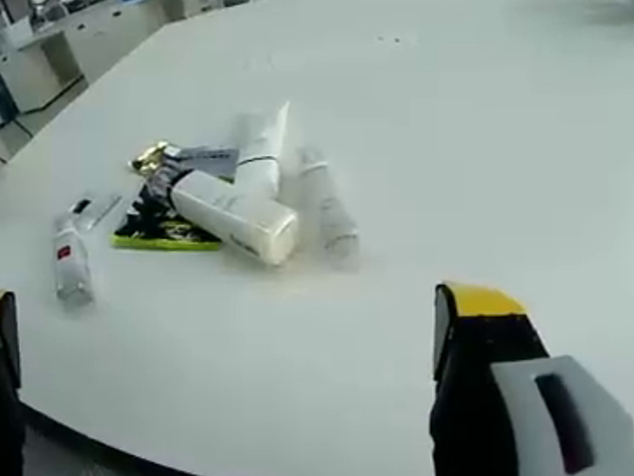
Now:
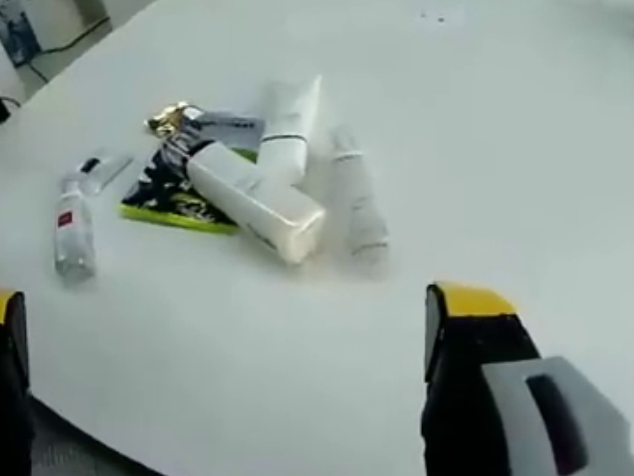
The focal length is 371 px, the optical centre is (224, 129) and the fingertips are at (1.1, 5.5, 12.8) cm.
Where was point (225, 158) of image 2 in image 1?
[204, 183]
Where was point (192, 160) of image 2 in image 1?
[175, 189]
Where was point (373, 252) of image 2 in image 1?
[343, 244]
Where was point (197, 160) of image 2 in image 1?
[179, 188]
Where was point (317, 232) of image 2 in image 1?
[293, 234]
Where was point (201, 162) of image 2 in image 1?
[182, 189]
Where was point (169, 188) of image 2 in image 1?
[157, 218]
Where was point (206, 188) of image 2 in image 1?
[189, 211]
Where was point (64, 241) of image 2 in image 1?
[63, 271]
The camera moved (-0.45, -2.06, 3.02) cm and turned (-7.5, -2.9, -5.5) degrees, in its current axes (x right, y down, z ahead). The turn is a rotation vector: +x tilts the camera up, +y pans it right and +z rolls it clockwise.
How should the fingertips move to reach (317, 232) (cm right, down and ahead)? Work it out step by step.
Same point in image 1: (293, 234)
Lens distortion: small
Corrected for the turn = (293, 234) rotated by (7.5, 2.9, 5.5) degrees = (302, 191)
Parallax in y = 191 - 232 = -41 px
Pixels from centre = 191 - 129 = 62 px
Depth = (focal length * move down - pixels from centre * move ahead) / parallax = (371 * (-2.06) - 62 * 3.02) / (-41) = (-764.26 - 187.24) / (-41) = -951.5 / (-41) = 23.2 cm
Right of the camera ≈ 6.1 cm
Down from the camera ≈ 6.8 cm
From the fingertips = (right, down, depth) - fingertips = (6.1, 6.8, 23.2) - (1.1, 5.5, 12.8) = (5.0, 1.3, 10.4) cm
Between the fingers? no
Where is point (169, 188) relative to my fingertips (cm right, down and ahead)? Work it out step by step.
Same point in image 1: (157, 218)
Lens distortion: small
Corrected for the turn = (157, 218) rotated by (7.5, 2.9, 5.5) degrees = (172, 162)
Parallax in y = 162 - 188 = -26 px
Pixels from centre = 162 - 129 = 33 px
Depth = (focal length * move down - pixels from centre * move ahead) / parallax = (371 * (-2.06) - 33 * 3.02) / (-26) = (-764.26 - 99.66) / (-26) = -863.92 / (-26) = 33.2 cm
Right of the camera = (x - centre x) * depth / focal length = (169 - 224) * 33.2 / 371 = -4.9 cm
Down from the camera = (y - centre y) * depth / focal length = (188 - 129) * 33.2 / 371 = 5.3 cm
From the fingertips = (right, down, depth) - fingertips = (-4.9, 5.3, 33.2) - (1.1, 5.5, 12.8) = (-6.0, -0.2, 20.4) cm
Between the fingers? no
